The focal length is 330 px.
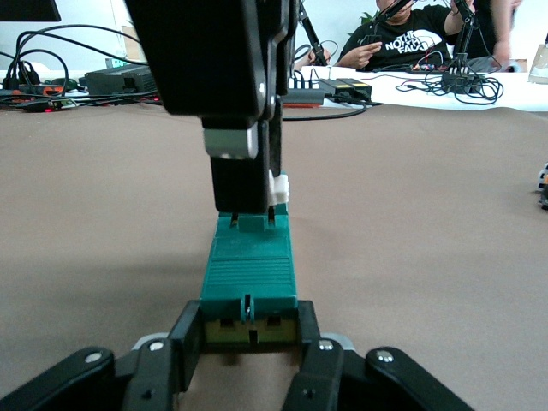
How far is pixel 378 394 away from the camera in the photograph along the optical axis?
10.3 cm

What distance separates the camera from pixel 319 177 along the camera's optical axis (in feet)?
1.079

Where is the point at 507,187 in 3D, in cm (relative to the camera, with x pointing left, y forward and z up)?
(-21.4, 30.5, 2.0)

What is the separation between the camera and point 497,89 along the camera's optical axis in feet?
2.537

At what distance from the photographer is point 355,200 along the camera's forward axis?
0.934ft

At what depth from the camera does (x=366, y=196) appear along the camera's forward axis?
0.291 m

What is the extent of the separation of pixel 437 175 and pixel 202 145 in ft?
0.897

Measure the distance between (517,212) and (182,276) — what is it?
10.27 inches

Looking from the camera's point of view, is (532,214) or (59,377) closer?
(59,377)

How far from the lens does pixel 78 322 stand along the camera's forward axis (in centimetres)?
16.8

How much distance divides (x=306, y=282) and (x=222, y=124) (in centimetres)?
11.0

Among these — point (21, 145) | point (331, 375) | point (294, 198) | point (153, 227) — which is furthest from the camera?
point (21, 145)

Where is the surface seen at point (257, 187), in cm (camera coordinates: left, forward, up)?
(0.9, 14.9, 0.9)

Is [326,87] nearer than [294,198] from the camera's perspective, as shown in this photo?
No

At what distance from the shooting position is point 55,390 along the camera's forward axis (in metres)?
0.092

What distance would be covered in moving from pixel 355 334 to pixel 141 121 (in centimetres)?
49.1

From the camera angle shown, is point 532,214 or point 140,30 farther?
point 532,214

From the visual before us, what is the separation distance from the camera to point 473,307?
6.89 inches

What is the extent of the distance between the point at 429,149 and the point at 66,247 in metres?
0.389

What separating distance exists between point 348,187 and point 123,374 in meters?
0.243

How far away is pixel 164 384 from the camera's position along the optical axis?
89mm

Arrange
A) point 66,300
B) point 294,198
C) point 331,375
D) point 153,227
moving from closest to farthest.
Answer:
point 331,375 → point 66,300 → point 153,227 → point 294,198

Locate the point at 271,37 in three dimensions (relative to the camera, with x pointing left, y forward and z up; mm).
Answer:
(2, 120, 62)
